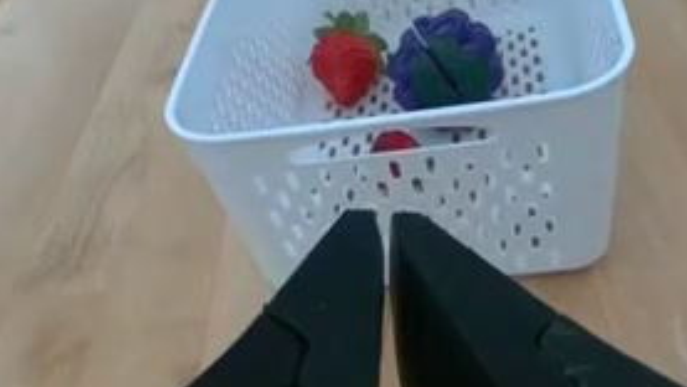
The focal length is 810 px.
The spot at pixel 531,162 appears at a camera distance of 23.6 centimetres.
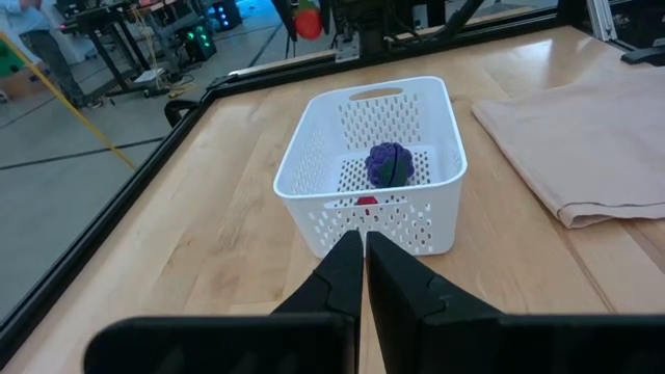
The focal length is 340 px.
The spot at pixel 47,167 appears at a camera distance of 275.6 centimetres.
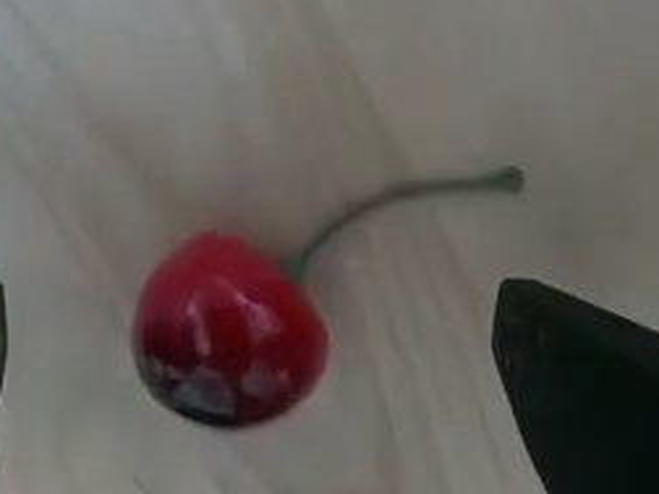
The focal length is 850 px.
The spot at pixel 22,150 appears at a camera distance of 11.1 centimetres.
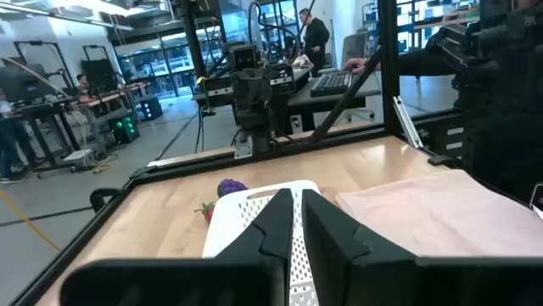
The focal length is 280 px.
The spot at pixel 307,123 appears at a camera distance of 108.0 centimetres.
